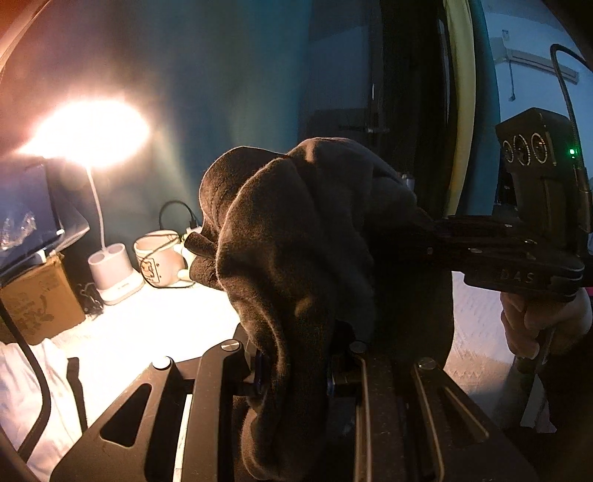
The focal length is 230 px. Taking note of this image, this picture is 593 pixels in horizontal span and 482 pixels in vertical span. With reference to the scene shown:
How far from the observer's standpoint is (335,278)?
0.299 feet

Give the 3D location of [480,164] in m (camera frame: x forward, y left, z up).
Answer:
(0.763, -0.884, 0.388)

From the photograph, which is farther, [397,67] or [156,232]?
[397,67]

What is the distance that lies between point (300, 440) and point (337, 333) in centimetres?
4.8

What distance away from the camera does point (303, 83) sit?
361 mm

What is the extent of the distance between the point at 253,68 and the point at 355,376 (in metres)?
0.436

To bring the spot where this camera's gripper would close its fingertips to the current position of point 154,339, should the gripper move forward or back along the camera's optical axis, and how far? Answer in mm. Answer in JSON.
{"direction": "forward", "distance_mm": 135}

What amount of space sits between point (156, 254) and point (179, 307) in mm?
104

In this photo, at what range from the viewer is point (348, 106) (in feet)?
2.034

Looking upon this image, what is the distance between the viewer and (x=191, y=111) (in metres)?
0.305

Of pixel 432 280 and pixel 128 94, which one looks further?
pixel 128 94

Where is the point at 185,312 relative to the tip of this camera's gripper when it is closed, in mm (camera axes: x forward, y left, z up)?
(198, 177, -72)

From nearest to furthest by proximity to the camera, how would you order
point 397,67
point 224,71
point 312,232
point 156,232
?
point 312,232, point 224,71, point 156,232, point 397,67

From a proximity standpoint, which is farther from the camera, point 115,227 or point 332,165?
point 115,227

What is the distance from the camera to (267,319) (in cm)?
7.9

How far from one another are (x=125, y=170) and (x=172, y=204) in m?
0.122

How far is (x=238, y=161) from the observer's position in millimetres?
106

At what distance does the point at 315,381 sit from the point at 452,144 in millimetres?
1079

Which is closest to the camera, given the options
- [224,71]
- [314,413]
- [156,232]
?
[314,413]

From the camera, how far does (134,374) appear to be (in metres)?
0.206

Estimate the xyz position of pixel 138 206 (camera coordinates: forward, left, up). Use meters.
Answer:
(0.361, 0.300, 0.075)

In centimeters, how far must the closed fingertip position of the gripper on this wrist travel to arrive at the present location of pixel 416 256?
8.4

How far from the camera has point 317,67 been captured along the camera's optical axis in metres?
0.505

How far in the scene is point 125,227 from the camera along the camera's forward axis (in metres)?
0.360

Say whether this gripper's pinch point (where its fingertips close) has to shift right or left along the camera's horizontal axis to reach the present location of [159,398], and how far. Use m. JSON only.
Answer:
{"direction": "left", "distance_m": 0.039}

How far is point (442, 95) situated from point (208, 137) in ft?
3.632

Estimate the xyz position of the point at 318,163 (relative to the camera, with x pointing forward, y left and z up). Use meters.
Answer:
(0.095, -0.010, 0.036)
